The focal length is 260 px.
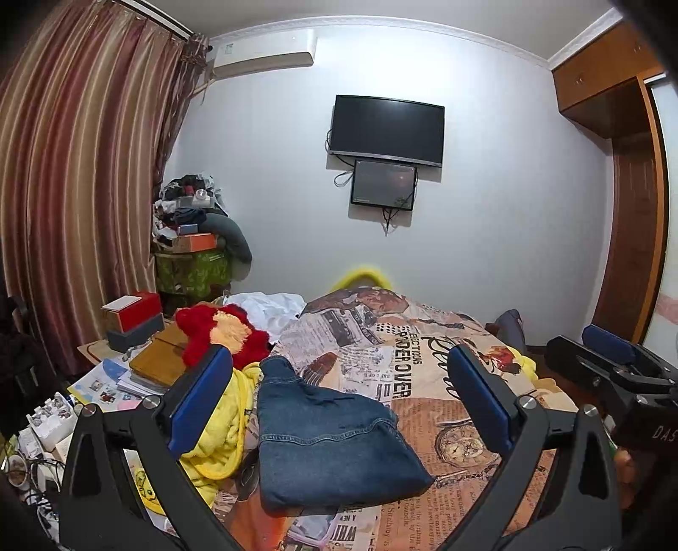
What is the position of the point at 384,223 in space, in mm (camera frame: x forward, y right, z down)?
(1693, 301, -330)

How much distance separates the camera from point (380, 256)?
1748 mm

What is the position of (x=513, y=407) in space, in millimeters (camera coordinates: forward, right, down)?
(63, 57, 44)

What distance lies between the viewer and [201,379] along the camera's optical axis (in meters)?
0.081

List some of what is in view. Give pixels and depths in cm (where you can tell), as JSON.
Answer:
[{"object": "wooden wardrobe", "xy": [627, 212]}, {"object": "newspaper-print bedspread", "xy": [424, 360], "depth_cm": 63.1}, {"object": "cluttered green stand", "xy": [191, 263], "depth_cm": 144.1}, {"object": "wall television", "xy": [386, 123], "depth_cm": 146.9}, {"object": "crumpled yellow garment", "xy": [225, 428], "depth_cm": 35.7}]

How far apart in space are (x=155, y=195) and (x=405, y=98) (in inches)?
79.19

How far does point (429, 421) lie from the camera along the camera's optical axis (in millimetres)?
446

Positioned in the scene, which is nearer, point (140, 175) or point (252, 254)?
point (140, 175)

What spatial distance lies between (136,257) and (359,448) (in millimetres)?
1741

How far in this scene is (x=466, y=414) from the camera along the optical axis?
443mm

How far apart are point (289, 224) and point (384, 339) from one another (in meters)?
1.231

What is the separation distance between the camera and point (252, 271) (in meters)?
1.908

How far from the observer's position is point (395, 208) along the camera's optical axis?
5.220 feet

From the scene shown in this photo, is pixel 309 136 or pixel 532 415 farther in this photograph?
pixel 309 136

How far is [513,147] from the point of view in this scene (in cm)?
141.0

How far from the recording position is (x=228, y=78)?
62.05 inches

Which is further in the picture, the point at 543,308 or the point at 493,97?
the point at 543,308

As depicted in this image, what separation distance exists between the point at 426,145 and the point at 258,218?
4.180 ft
